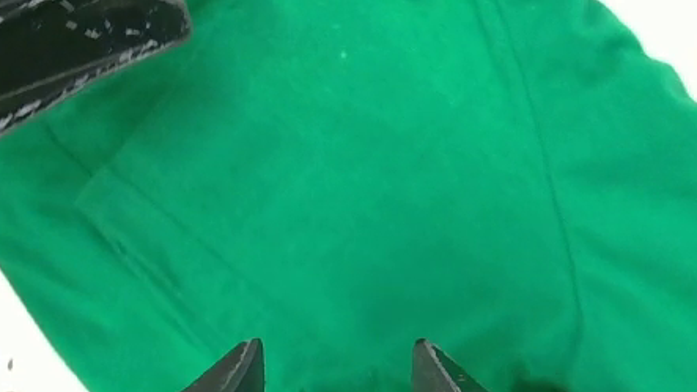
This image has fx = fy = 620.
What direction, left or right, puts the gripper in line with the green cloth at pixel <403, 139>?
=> right
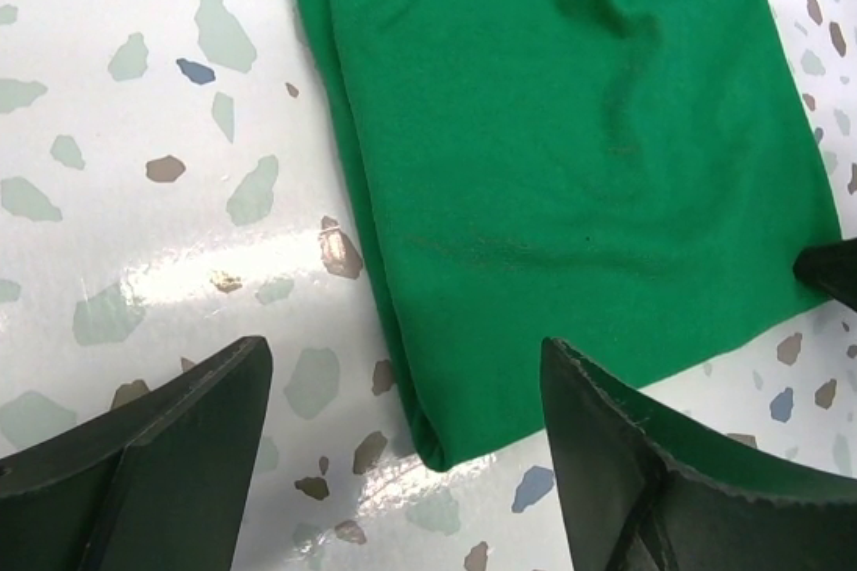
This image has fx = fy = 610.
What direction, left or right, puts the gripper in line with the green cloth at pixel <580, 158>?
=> right
